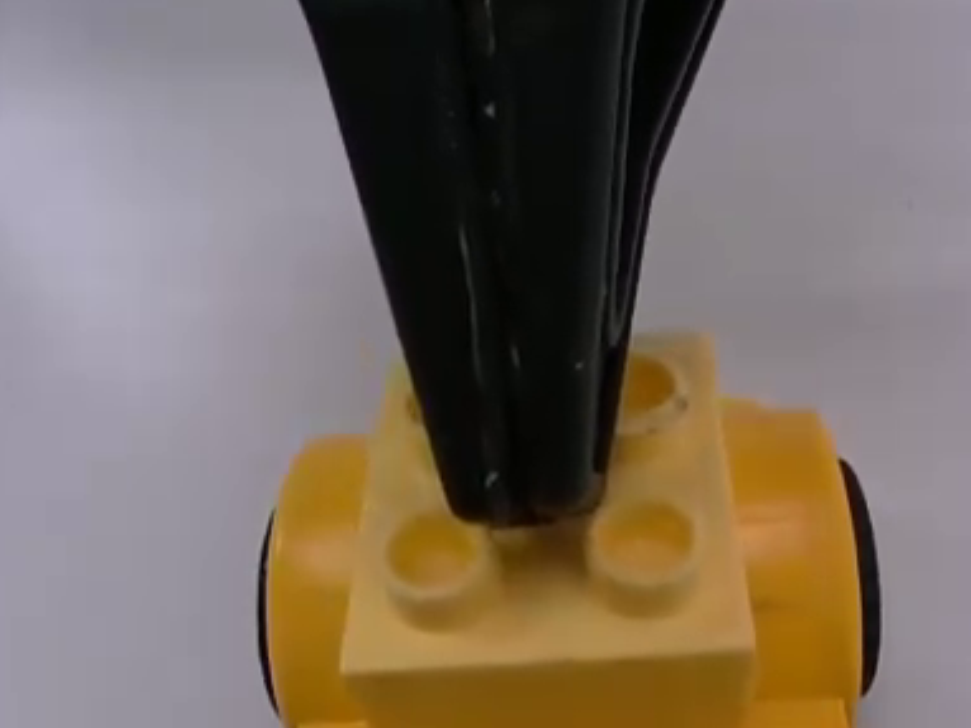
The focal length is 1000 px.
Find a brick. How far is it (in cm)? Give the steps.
Location: (561, 701)
Edge pixels: (353, 574), (742, 543)
Size in the image = sqrt((742 - 353)**2 + (574 - 543)**2) = 390 px
True size ~ 3.3 cm
Depth = focal length * true size / size in the image = 1000 * 3.3 / 390 = 8.5 cm
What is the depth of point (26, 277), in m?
0.187
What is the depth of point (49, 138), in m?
0.225
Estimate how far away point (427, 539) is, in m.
0.084
